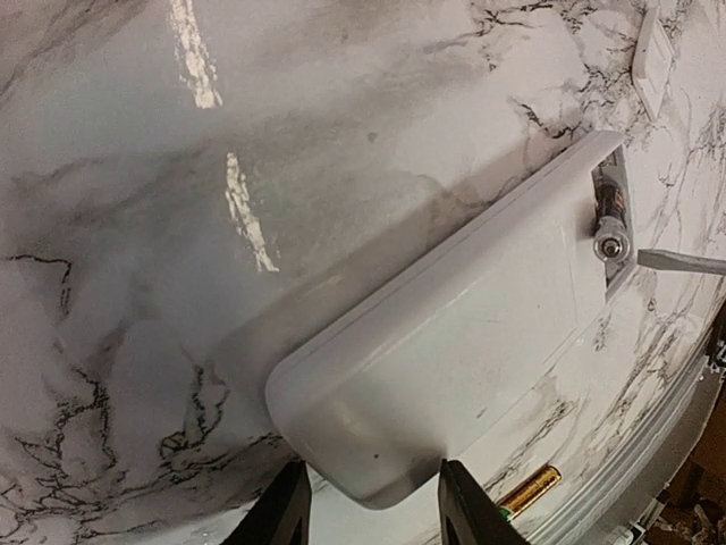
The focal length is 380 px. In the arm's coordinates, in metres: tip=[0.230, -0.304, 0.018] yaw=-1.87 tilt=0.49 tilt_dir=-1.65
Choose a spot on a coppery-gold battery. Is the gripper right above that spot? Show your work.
Coppery-gold battery: pixel (540, 483)
Going straight down, the gripper lands at: (374, 479)
Offset right in the picture ≈ 0.097 m
Offset up in the picture ≈ -0.070 m
Picture right, in the arm's axes = (cos(yaw), sin(yaw)) = (cos(-1.87), sin(-1.87)) = (-0.295, -0.956)
Picture up, in the arm's axes = (-sin(yaw), cos(yaw)) = (0.956, -0.295)
Move = offset right · picture right + offset up · picture up = 0.097 · (-0.295, -0.956) + (-0.070) · (0.956, -0.295) = (-0.096, -0.072) m
Target = tip + move = (0.230, -0.304) + (-0.096, -0.072) = (0.134, -0.376) m
Length of the move = √((-0.096)² + (-0.072)²) = 0.120 m
Lined up (within 0.02 m)? 0.120 ≥ 0.02, so no
